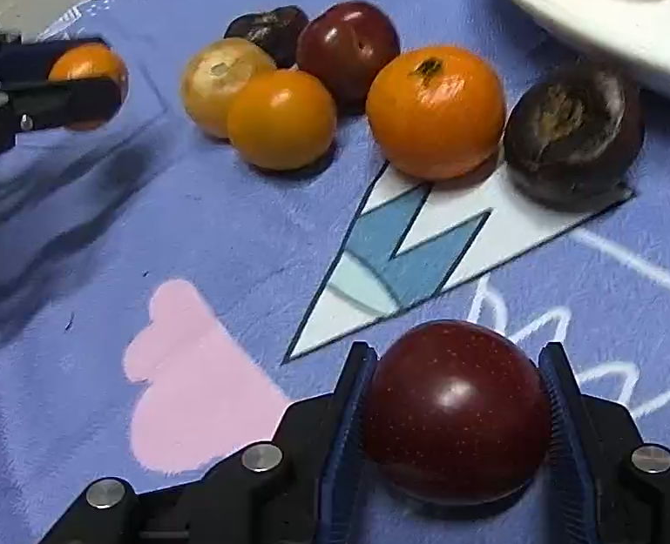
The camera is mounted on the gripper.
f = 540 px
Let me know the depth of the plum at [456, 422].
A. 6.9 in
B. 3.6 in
B.
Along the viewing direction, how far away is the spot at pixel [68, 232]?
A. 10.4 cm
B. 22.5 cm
B.
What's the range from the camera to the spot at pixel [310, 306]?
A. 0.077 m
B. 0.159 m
B.
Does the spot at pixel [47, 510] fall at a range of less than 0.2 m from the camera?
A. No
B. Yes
B.
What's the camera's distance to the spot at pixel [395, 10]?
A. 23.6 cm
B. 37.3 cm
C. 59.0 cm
A.
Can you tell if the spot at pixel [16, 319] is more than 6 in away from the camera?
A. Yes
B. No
A.
